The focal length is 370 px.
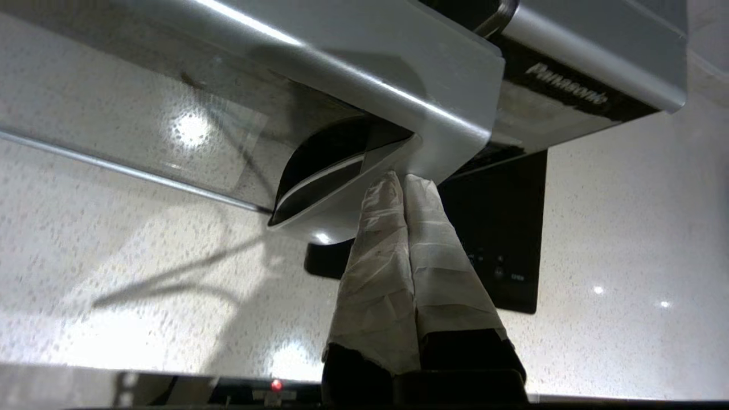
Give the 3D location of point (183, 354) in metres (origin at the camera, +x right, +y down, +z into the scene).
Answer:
(-0.152, 0.120, 0.305)

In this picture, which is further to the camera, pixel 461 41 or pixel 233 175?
pixel 233 175

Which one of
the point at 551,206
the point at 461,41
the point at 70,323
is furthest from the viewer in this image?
the point at 551,206

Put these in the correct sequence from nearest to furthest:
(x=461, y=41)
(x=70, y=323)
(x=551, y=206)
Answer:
(x=461, y=41)
(x=70, y=323)
(x=551, y=206)

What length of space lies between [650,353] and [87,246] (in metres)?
0.787

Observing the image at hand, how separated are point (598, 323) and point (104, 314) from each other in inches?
24.71

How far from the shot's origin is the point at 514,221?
50.4cm

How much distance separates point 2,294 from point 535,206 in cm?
56.9

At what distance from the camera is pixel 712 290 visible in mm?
717

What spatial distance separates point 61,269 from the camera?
276 millimetres

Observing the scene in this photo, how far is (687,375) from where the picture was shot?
64.5 cm

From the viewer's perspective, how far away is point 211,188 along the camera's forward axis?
0.328 metres

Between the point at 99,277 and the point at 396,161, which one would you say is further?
the point at 99,277

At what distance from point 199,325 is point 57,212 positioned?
0.138m

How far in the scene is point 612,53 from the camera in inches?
5.25

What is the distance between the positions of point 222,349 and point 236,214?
0.118m

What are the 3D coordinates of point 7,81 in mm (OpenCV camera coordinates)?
(-268, -96, 274)

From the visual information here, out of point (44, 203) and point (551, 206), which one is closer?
point (44, 203)

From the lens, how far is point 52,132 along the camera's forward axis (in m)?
0.282

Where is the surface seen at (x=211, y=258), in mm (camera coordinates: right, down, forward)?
(-136, 43, 323)

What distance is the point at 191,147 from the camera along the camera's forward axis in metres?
0.324

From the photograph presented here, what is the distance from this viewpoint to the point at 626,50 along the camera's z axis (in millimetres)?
136

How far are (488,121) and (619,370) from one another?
0.644m
